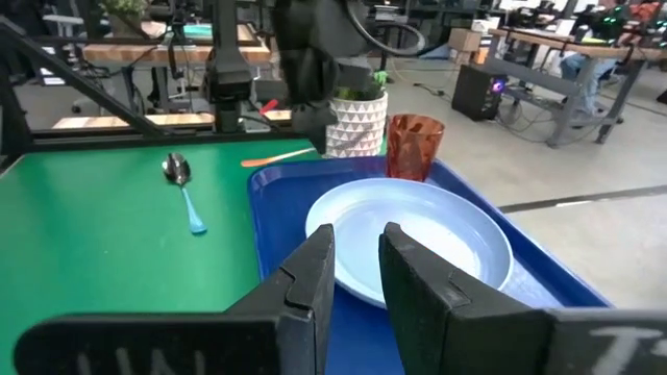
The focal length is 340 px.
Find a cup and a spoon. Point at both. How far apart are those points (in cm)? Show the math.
Cup: at (415, 131), depth ~ 54.6 cm
Spoon: at (174, 166), depth ~ 55.1 cm
Offset in the image plane ~ 39.4 cm
Depth offset = 55.1 - 54.6 = 0.5 cm
Straight-line distance = sqrt(offset in the image plane**2 + depth offset**2) = sqrt(39.4**2 + 0.5**2) = 39.4 cm
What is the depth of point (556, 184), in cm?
250.6
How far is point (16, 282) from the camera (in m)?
0.357
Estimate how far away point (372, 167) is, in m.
0.608
